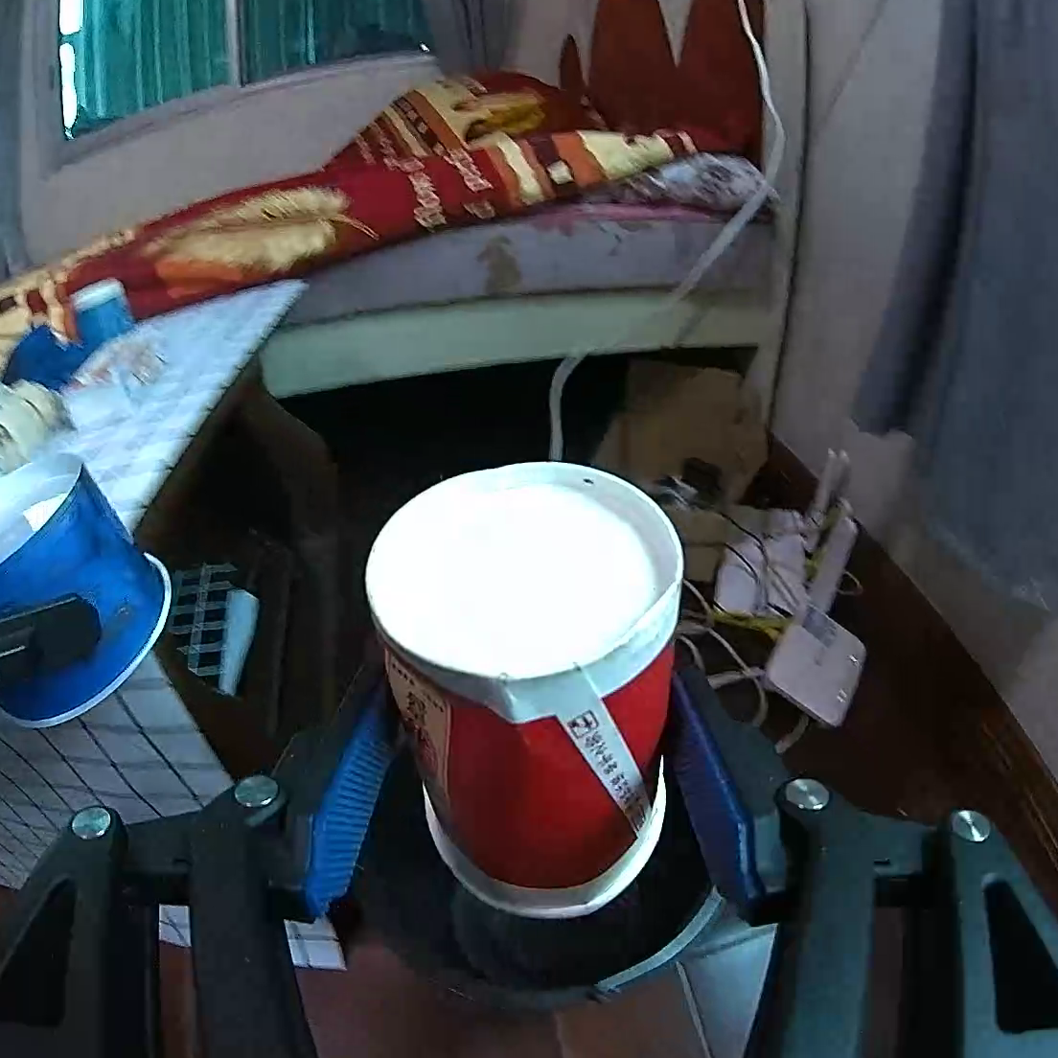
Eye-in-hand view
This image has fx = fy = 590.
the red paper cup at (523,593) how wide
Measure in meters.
0.047
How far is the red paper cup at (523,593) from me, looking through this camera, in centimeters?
9.0
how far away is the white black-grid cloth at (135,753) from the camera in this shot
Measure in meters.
0.280
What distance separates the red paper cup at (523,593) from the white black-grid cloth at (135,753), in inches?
13.0
